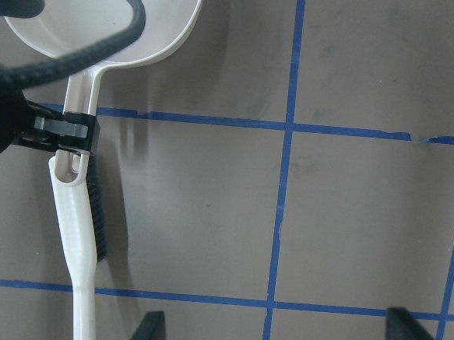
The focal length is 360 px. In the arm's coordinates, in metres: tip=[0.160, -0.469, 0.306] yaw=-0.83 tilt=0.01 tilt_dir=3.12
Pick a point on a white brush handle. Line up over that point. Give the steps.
White brush handle: at (68, 166)
Going straight down, the gripper lands at: (259, 207)
Error right in the picture ≈ -0.214 m
Error up in the picture ≈ 0.059 m
Picture right, in the arm's axes = (cos(yaw), sin(yaw)) = (cos(-0.83), sin(-0.83)) = (0.675, -0.738)
Picture up, in the arm's axes = (-sin(yaw), cos(yaw)) = (0.738, 0.675)
Move = error right · picture right + error up · picture up = -0.214 · (0.675, -0.738) + 0.059 · (0.738, 0.675) = (-0.101, 0.198) m
New position = tip + move = (0.160, -0.469) + (-0.101, 0.198) = (0.059, -0.271) m
Length of the move = √((-0.101)² + 0.198²) = 0.222 m
Lined up already (within 0.02 m)? 0.222 ≥ 0.02, so no
